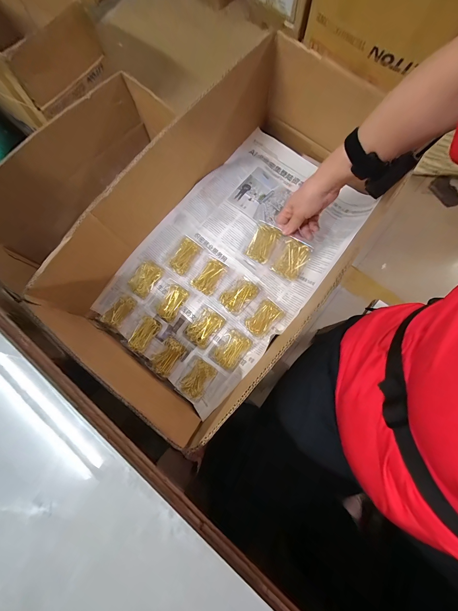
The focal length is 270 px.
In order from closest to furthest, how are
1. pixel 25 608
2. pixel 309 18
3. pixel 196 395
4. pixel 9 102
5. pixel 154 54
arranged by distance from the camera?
pixel 25 608 < pixel 196 395 < pixel 9 102 < pixel 309 18 < pixel 154 54

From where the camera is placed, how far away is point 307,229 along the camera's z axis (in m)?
0.50

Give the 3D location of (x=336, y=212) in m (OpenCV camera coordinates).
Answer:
(0.229, -0.197, 0.565)

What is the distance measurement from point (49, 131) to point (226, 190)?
0.60 meters

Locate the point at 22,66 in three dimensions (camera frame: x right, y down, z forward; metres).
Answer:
(-0.639, -0.737, 0.822)

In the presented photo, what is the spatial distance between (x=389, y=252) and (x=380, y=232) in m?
0.09

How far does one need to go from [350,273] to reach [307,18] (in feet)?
4.36

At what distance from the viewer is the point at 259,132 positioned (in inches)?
24.21

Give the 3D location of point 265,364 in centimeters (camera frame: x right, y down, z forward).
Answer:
(6.8, 11.0, 49.2)

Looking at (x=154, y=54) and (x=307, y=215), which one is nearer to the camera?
(x=307, y=215)

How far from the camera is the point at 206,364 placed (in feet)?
1.70

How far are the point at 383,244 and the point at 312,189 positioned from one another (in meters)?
0.82

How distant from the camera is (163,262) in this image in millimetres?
569

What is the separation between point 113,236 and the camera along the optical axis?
46.6 cm

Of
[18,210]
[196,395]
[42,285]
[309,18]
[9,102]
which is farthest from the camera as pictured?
[309,18]

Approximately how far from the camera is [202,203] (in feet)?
1.90

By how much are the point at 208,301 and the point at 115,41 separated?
1.90 metres

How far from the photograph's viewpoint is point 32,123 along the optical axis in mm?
998

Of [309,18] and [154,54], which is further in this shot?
[154,54]

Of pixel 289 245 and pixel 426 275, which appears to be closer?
pixel 289 245

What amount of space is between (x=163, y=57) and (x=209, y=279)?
177.0 cm

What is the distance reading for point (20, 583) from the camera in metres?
0.25

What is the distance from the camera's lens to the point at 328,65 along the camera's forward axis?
0.42 meters
